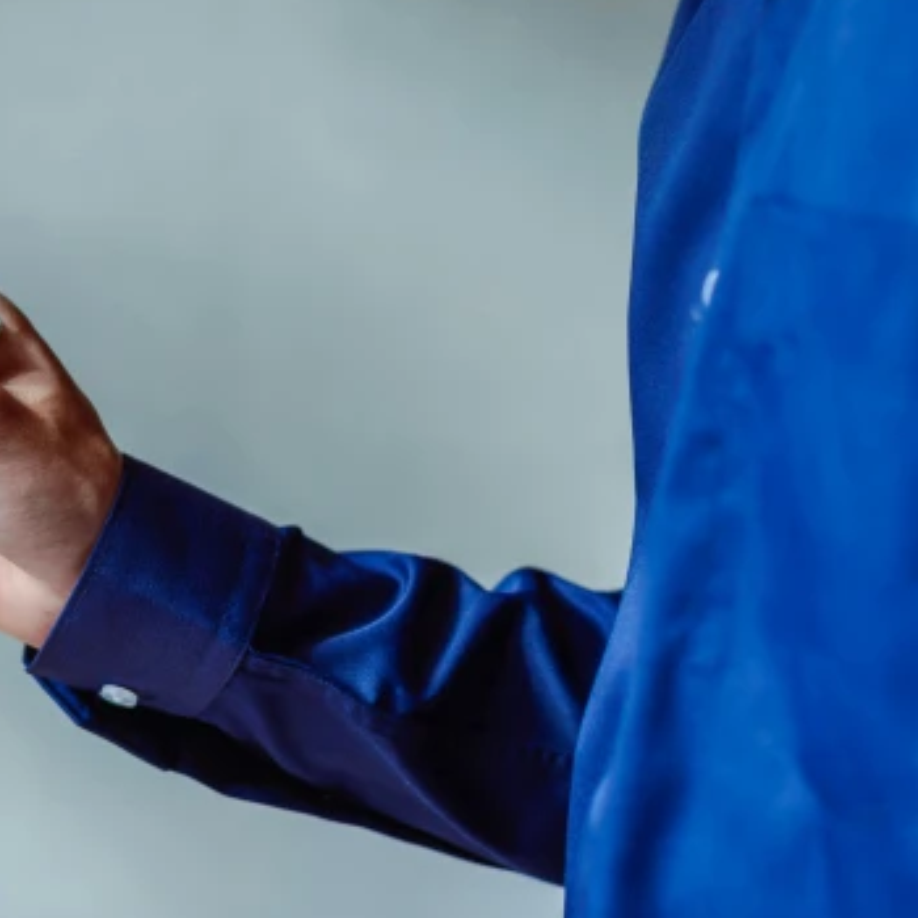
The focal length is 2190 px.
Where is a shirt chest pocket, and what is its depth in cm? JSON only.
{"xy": [861, 494], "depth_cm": 45.2}
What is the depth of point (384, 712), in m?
0.67
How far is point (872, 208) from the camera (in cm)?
44.9
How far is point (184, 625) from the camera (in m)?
0.67
